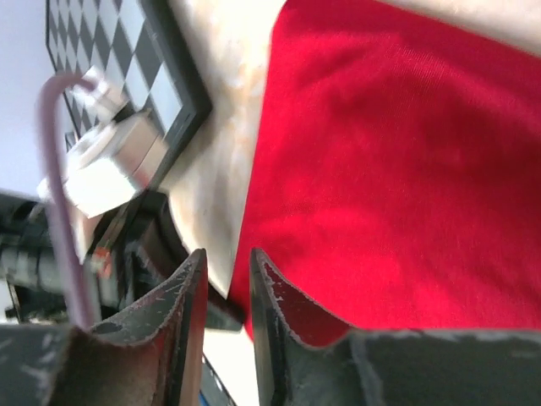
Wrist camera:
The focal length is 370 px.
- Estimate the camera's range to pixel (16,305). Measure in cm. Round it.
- 38 centimeters
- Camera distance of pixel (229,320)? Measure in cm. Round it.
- 27 centimeters
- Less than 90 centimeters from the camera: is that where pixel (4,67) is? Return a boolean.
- true
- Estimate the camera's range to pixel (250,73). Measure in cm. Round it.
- 21 centimeters
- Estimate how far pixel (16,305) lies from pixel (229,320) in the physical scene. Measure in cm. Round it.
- 28 centimeters
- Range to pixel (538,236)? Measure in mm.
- 117 millimeters
